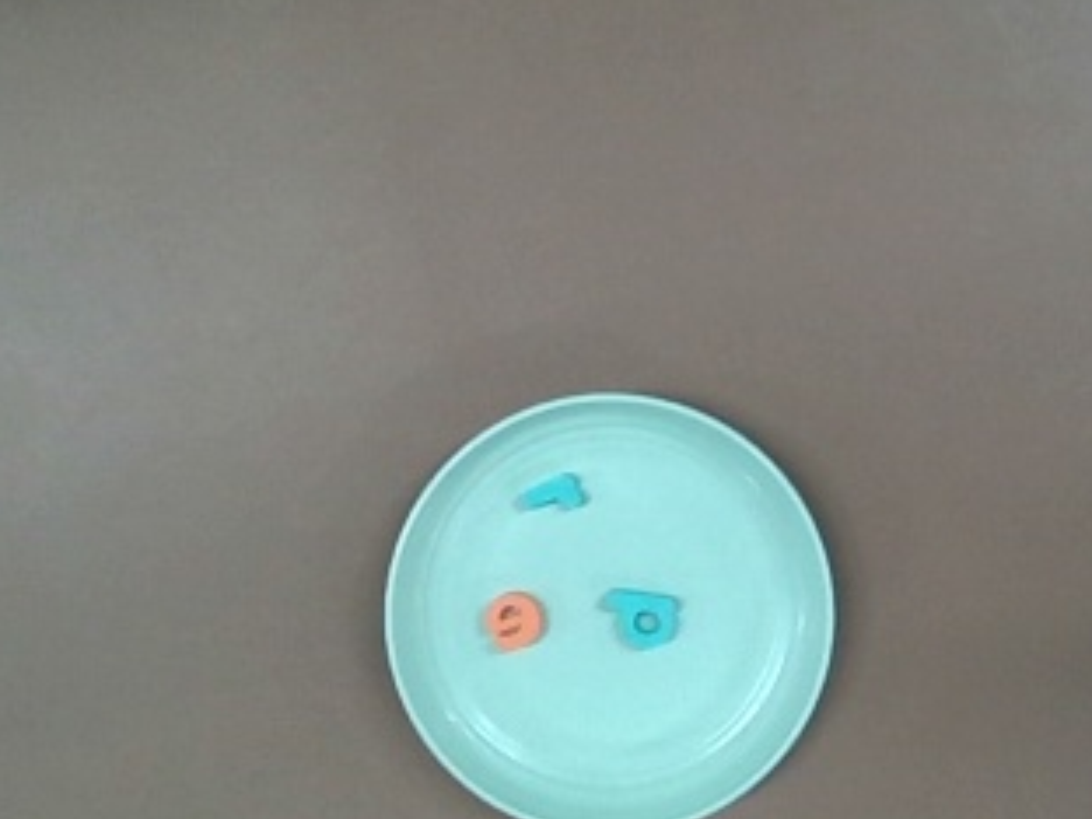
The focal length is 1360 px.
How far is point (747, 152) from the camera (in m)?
0.622
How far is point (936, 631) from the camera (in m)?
0.630
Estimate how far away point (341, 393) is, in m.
0.622
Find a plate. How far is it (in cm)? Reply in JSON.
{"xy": [610, 575], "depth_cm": 62.2}
